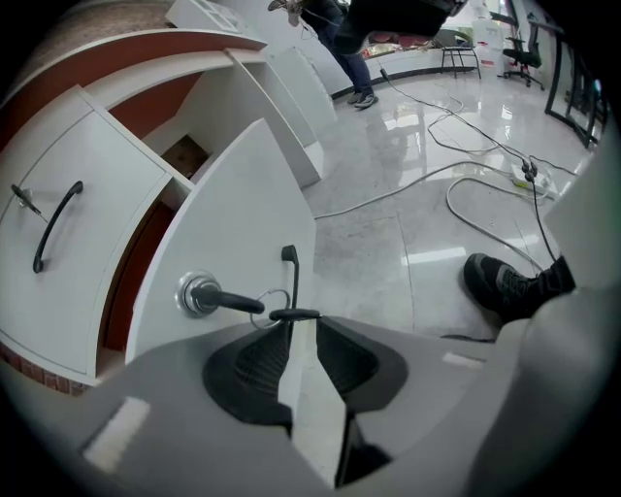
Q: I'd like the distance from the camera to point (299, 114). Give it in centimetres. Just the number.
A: 68.2
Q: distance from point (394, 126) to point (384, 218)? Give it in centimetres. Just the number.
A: 73.2
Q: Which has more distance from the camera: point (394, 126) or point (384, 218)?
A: point (394, 126)
